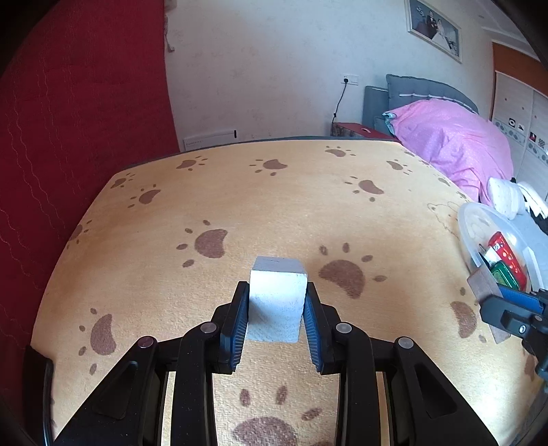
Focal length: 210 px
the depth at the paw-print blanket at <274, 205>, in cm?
26.6 cm

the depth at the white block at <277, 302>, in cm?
10.7 cm

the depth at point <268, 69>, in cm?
117.5 cm

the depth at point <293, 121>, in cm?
147.0 cm

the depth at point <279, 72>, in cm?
120.4 cm

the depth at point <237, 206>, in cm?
26.6 cm

